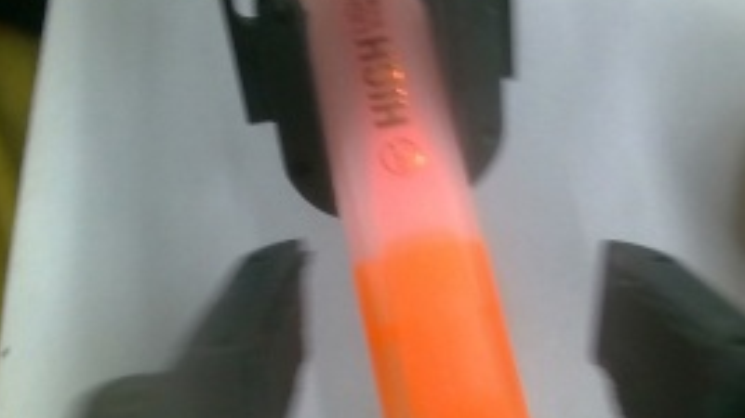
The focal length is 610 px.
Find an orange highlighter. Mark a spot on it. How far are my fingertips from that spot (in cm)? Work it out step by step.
Where the fingertips would meet: pixel (446, 282), depth ≈ 11.2 cm
Orange highlighter: pixel (442, 355), depth ≈ 8.6 cm
Forward = object depth - fingertip depth = 8.6 - 11.2 = -2.6 cm
Right of the fingertips ≈ -0.3 cm
Down from the fingertips ≈ 0.9 cm
Distance = √(forward² + right² + down²) = √((-2.6)² + (-0.3)² + 0.9²) = 2.8 cm
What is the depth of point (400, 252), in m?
0.085
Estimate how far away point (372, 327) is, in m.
0.084
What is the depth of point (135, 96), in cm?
18.3
